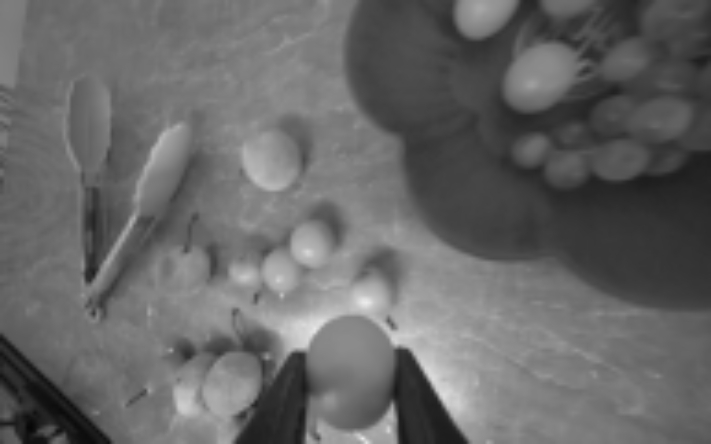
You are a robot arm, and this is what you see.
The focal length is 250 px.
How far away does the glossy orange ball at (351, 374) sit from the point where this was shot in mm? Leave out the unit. 77
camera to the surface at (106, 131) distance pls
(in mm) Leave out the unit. 271
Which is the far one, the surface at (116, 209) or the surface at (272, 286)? surface at (116, 209)
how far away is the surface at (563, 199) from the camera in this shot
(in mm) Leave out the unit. 140
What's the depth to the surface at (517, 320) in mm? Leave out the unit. 165
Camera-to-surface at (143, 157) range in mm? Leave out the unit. 261
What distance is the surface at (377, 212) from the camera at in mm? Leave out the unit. 189
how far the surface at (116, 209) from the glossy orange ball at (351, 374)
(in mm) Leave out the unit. 337
